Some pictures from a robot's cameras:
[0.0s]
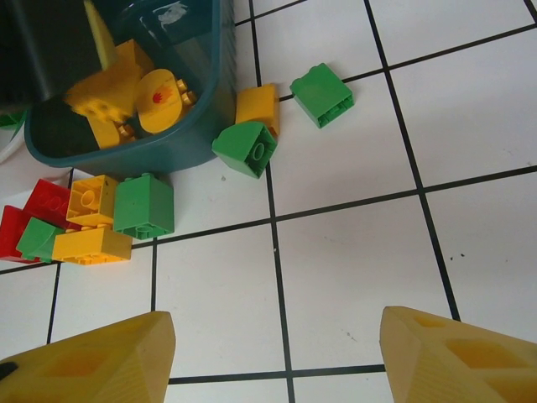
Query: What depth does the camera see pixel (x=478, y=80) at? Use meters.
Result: Approximately 0.223m.
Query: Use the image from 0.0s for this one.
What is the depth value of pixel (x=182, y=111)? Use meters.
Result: Roughly 0.255m from the viewpoint.
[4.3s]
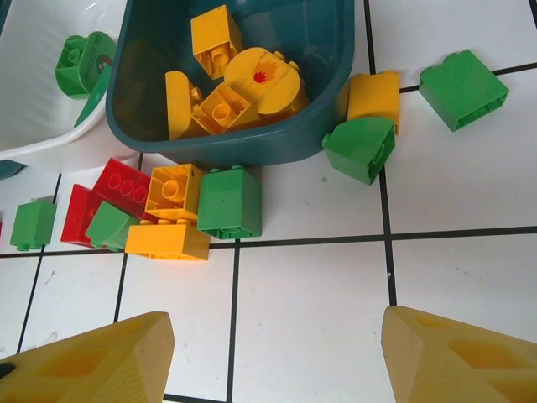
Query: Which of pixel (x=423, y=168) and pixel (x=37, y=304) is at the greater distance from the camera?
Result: The farther one is pixel (x=37, y=304).
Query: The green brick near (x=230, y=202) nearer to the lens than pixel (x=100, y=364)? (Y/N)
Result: N
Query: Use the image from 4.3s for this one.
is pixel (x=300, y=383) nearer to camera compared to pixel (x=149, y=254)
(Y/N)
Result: Y
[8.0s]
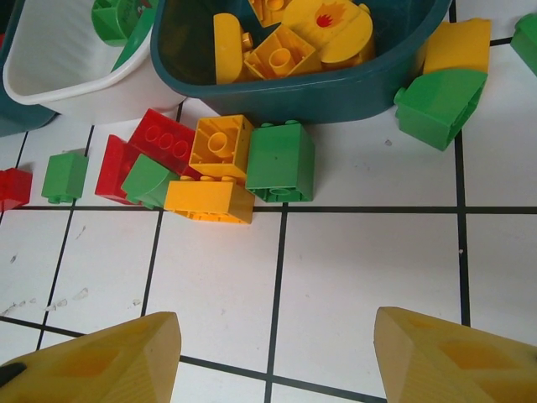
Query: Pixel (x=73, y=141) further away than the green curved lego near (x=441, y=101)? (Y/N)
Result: Y
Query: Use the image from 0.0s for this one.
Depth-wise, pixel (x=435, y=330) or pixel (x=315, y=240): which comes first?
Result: It looks like pixel (x=435, y=330) is nearer.
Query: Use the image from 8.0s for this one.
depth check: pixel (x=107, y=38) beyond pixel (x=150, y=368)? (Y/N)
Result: Y
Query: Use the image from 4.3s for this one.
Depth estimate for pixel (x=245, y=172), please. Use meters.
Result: I'd estimate 0.215m.
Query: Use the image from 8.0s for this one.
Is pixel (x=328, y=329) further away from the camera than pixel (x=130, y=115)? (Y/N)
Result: N
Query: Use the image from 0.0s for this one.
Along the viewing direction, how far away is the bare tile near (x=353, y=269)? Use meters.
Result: Roughly 0.210m.
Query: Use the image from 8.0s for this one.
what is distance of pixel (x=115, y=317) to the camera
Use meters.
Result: Maybe 0.242m.
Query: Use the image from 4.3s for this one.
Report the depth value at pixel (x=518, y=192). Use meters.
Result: The camera is 0.180m from pixel (x=518, y=192).
